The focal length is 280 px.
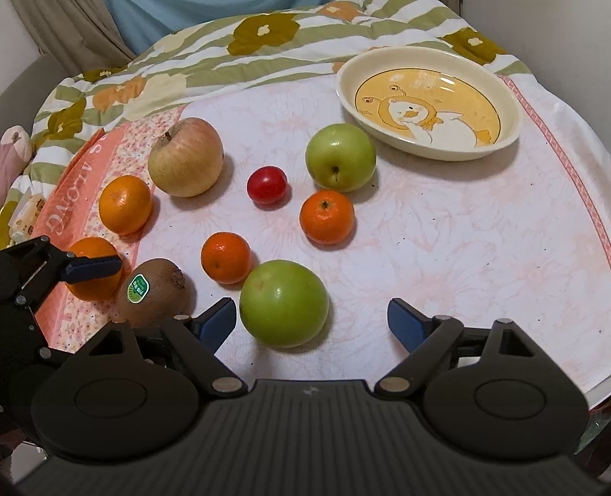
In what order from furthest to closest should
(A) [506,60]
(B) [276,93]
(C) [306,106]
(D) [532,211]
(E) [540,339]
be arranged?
1. (A) [506,60]
2. (B) [276,93]
3. (C) [306,106]
4. (D) [532,211]
5. (E) [540,339]

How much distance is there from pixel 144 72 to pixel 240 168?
976 millimetres

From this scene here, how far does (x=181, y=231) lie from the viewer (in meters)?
0.239

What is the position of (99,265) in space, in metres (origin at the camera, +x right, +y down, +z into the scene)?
(-0.158, 0.023, 0.172)

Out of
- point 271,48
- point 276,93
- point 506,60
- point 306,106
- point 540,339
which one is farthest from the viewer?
point 271,48

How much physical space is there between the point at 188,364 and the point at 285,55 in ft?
2.775

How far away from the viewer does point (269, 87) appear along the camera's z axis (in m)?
0.331

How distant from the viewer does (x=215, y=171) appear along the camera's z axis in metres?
0.235

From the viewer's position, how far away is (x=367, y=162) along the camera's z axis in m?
0.200

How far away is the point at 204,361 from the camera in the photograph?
6.7 cm

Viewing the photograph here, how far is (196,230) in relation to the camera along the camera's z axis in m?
0.236

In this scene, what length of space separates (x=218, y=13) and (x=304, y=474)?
1637 mm

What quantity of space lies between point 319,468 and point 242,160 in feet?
0.880

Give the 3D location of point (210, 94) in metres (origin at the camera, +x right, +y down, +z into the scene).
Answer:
(-0.272, -0.387, 0.686)

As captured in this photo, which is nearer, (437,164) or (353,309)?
(353,309)

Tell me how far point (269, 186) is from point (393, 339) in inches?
5.69

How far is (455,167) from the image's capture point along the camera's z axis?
22.7 centimetres

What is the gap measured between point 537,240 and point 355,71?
0.255 metres

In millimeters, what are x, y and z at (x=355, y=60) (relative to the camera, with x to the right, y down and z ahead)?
(54, -200, 280)

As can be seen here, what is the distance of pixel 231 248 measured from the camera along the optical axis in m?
0.187

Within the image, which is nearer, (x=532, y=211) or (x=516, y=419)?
(x=516, y=419)

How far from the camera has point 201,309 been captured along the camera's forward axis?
20.0 cm

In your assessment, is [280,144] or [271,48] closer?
[280,144]
